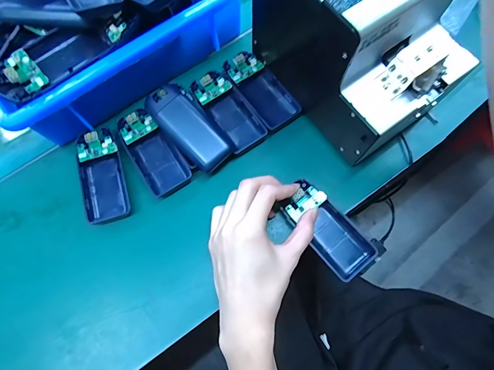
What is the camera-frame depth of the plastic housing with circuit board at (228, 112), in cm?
35.0
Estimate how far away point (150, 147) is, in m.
0.330
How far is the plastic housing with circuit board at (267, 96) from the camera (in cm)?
35.9
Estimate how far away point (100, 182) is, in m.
0.320
